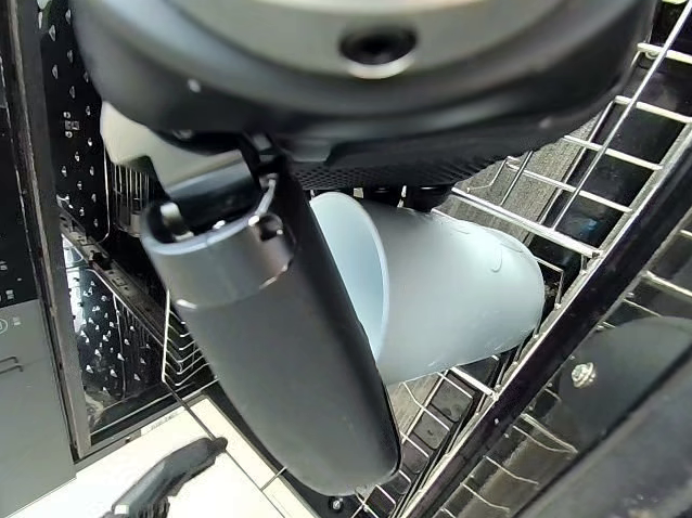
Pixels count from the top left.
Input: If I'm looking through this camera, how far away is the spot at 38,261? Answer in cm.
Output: 24.2 cm, roughly.
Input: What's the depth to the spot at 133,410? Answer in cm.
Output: Close to 40.9 cm.
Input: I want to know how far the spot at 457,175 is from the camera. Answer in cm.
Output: The camera is 8.9 cm from the spot at 457,175.
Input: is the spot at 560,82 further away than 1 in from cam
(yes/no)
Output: yes
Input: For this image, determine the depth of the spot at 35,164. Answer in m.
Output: 0.216 m from the camera.
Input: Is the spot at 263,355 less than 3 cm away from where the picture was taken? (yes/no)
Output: no
